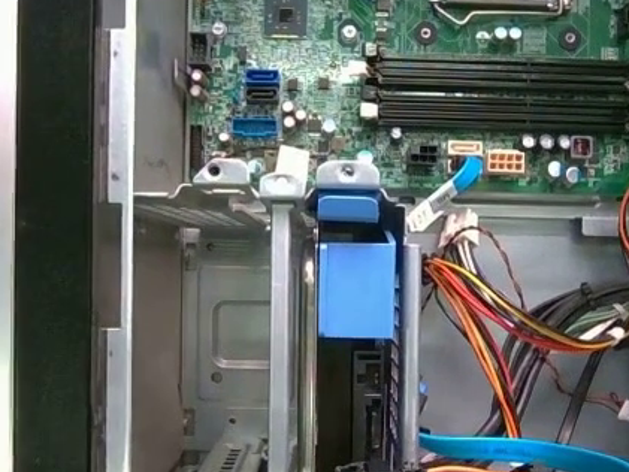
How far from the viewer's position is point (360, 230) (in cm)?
16.9

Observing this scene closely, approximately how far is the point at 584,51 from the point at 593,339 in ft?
0.51

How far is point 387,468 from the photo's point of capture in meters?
0.16

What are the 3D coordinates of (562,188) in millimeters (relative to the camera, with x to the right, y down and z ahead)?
(132, -25, 309)

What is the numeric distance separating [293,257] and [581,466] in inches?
4.41

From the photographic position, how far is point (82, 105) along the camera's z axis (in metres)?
0.15

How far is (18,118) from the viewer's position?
0.499 feet

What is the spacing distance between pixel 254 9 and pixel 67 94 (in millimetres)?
186

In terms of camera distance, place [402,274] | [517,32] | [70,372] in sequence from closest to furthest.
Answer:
[70,372]
[402,274]
[517,32]

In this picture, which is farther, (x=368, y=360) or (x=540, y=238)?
(x=540, y=238)

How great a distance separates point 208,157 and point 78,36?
0.524 feet

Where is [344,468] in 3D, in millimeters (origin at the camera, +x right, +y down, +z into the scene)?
(8, 66, 163)

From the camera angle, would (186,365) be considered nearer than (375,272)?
No

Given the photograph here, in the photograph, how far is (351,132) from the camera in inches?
12.24

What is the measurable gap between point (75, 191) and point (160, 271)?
0.13 meters

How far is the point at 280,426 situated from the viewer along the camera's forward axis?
0.551 ft

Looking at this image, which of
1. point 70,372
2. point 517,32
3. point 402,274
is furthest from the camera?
point 517,32

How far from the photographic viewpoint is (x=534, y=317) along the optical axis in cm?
24.9

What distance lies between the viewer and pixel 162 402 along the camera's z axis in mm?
270

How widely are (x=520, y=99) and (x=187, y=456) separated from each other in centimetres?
25.1

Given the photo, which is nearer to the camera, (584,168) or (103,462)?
(103,462)

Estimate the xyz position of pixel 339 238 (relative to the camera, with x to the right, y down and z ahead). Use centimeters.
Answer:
(0.7, 0.1, 16.9)

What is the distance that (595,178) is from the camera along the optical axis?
30.8 cm
